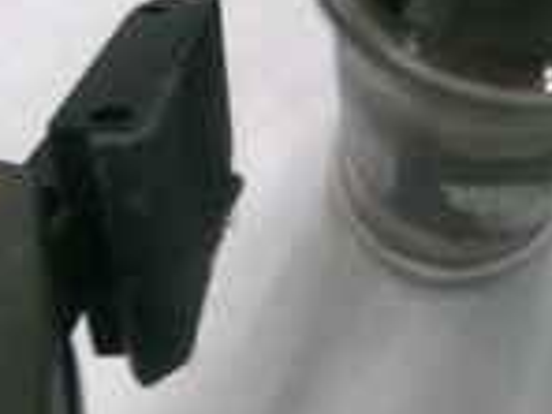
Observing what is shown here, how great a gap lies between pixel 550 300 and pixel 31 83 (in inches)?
4.09

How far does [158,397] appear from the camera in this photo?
0.140 m

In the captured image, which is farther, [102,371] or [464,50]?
[102,371]

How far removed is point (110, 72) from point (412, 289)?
0.074 m

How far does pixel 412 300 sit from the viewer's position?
13.9 cm

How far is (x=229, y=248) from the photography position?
0.146 meters

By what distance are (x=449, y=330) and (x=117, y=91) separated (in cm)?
7.9

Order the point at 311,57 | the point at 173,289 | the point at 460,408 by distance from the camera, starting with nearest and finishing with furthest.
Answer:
the point at 173,289 < the point at 460,408 < the point at 311,57

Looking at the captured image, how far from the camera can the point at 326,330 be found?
140 mm

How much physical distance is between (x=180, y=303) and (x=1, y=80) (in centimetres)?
9.4

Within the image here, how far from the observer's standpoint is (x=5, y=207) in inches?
2.81

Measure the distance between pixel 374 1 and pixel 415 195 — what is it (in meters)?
0.036

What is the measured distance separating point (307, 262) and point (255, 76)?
0.124 ft

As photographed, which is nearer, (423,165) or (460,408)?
(423,165)

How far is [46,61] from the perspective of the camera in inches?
6.35

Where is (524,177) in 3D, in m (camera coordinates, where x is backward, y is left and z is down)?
(-0.082, -0.026, -0.003)

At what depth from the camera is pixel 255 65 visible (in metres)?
0.156

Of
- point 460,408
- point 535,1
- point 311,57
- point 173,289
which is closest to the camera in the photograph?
point 535,1

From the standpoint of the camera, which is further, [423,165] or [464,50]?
[423,165]

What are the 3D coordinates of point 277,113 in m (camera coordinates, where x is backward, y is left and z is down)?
(-0.153, -0.001, -0.018)

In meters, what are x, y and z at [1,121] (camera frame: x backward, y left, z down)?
(-0.159, 0.050, -0.016)

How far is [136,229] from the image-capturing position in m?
0.076

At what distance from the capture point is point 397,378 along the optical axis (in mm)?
136
